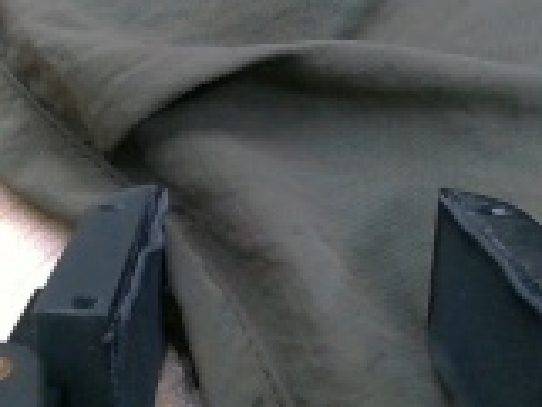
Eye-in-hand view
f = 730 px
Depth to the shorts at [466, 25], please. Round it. 0.13 m
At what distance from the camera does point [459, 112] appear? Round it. 0.11 m
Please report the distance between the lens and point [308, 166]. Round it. 0.10 m
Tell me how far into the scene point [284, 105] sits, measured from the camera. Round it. 0.11 m
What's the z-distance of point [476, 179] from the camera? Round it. 0.11 m
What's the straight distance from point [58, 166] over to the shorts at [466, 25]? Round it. 0.07 m
